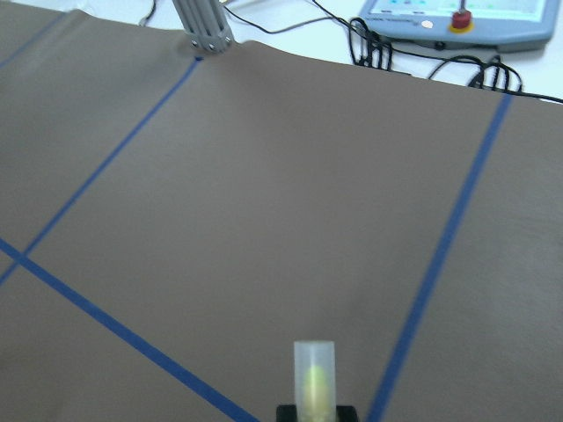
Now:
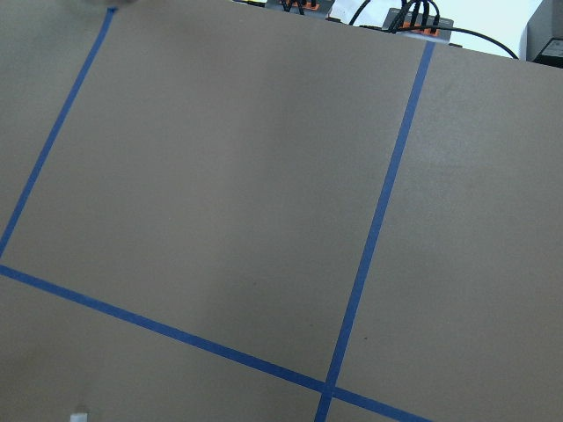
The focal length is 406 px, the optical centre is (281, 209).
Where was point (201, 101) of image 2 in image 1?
[257, 133]
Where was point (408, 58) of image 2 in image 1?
[486, 107]
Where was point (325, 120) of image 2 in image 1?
[384, 158]
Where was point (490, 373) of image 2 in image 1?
out of view
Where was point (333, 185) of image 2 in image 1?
[383, 224]
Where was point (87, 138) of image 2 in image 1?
[144, 157]
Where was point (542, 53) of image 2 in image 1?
out of view
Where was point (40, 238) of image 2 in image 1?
[69, 240]
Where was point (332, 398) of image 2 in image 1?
out of view
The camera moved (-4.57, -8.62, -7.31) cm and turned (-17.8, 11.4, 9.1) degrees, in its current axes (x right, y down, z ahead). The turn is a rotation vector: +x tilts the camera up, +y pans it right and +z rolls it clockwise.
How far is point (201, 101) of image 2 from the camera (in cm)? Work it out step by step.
In image 1: (257, 133)
Lens distortion: small
Corrected for the turn = (257, 133) rotated by (17.8, -11.4, -9.1) degrees = (141, -3)
Disparity in y = -3 - 101 = -104 px
Pixels from centre = -3 - 209 = -212 px
Depth = (focal length × move down - pixels from centre × move ahead) / disparity = (406 × (-8.62) - (-212) × (-7.31)) / (-104) = (-3499.72 - 1549.72) / (-104) = -5049.44 / (-104) = 48.6 cm
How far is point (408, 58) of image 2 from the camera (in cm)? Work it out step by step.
In image 1: (486, 107)
Lens distortion: small
Corrected for the turn = (486, 107) rotated by (17.8, -11.4, -9.1) degrees = (385, -58)
Disparity in y = -58 - 58 = -116 px
Pixels from centre = -58 - 209 = -267 px
Depth = (focal length × move down - pixels from centre × move ahead) / disparity = (406 × (-8.62) - (-267) × (-7.31)) / (-116) = (-3499.72 - 1951.77) / (-116) = -5451.49 / (-116) = 47.0 cm
